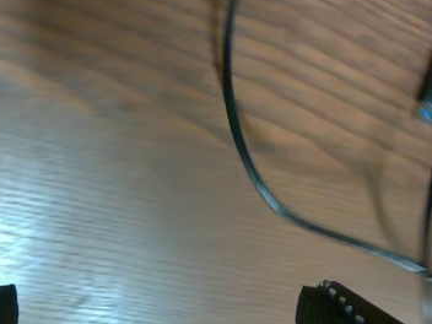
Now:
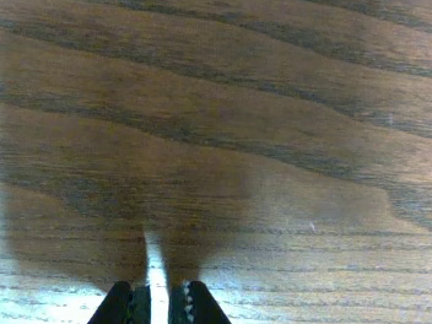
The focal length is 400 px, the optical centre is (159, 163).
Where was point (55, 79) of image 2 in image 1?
[360, 124]
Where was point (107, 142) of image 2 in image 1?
[368, 149]
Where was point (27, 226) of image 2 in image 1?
[333, 176]
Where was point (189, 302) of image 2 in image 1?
on the gripper
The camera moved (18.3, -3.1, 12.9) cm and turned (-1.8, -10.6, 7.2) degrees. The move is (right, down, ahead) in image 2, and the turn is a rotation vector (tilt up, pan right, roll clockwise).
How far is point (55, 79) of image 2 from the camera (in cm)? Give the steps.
Match in image 1: (360, 124)
Lens distortion: small
Without the rotation = (360, 124) rotated by (1.8, 10.6, -7.2) degrees = (456, 73)
Disparity in x = 456 - 55 = 401 px
Pixels from centre = 456 - 159 = 297 px
Depth = (focal length * move right - pixels from centre * move ahead) / disparity = (400 * 18.3 - 297 * 12.9) / 401 = (7320 - 3831.3) / 401 = 3488.7 / 401 = 8.7 cm
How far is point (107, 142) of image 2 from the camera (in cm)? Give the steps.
Match in image 1: (368, 149)
Lens distortion: small
Without the rotation = (368, 149) rotated by (1.8, 10.6, -7.2) degrees = (469, 99)
Disparity in x = 469 - 107 = 362 px
Pixels from centre = 469 - 159 = 310 px
Depth = (focal length * move right - pixels from centre * move ahead) / disparity = (400 * 18.3 - 310 * 12.9) / 362 = (7320 - 3999) / 362 = 3321 / 362 = 9.2 cm
